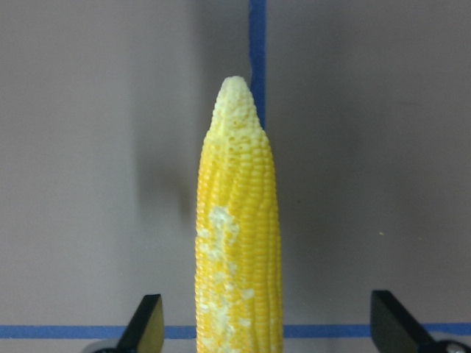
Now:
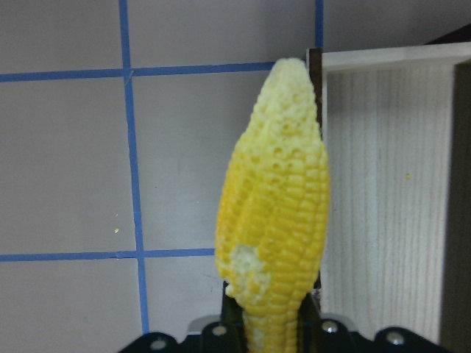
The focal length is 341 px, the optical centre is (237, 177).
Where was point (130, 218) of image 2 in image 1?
hidden
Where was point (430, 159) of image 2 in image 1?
out of view
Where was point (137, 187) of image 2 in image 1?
hidden
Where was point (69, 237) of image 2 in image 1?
[120, 298]
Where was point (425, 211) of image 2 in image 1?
out of view
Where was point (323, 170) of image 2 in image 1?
moved
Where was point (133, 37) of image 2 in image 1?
out of view
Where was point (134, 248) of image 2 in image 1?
hidden
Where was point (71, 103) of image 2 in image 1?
[138, 17]
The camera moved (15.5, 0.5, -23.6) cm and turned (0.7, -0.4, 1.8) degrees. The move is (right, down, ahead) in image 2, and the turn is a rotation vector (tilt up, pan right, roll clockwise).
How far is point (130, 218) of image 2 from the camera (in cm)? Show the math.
Same point in image 1: hidden, so can't triangulate
Estimated depth ≈ 46.4 cm
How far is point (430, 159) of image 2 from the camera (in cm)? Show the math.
Same point in image 1: out of view, so can't triangulate
Estimated depth ≈ 39.6 cm
